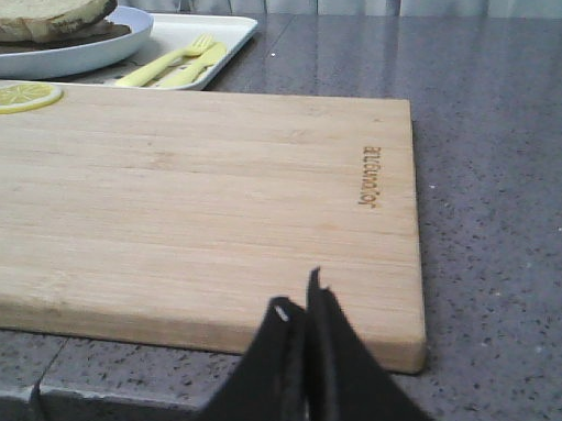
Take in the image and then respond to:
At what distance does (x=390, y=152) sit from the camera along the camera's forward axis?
31.4 centimetres

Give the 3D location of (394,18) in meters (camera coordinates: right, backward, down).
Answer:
(0.149, -0.702, -0.253)

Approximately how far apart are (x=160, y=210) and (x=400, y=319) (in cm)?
12.8

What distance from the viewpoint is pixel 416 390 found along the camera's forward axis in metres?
0.19

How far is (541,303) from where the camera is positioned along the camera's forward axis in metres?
0.23

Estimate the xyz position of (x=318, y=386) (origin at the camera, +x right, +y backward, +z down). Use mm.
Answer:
(6, -87, 28)

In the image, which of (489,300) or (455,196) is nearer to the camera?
(489,300)

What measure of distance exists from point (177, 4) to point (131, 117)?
0.44 m

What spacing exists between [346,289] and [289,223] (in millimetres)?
52

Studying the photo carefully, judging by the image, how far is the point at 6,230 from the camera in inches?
10.04

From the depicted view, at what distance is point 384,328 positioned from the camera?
19.5cm

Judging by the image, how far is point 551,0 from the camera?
0.66m

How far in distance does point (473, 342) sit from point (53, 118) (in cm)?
30.0

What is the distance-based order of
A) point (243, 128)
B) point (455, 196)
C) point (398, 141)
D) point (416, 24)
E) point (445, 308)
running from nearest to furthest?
point (445, 308) < point (455, 196) < point (398, 141) < point (243, 128) < point (416, 24)

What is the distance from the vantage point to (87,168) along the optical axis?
0.30 metres

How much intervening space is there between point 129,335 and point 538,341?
0.513ft

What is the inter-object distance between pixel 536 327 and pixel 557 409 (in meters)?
0.04

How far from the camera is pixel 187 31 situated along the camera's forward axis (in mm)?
628

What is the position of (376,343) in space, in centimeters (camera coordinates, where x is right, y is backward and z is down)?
(3.4, -19.2, 4.7)

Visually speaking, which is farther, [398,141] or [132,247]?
[398,141]

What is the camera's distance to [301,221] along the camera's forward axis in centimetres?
25.3

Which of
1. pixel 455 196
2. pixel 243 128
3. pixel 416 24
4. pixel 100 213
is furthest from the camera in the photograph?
pixel 416 24
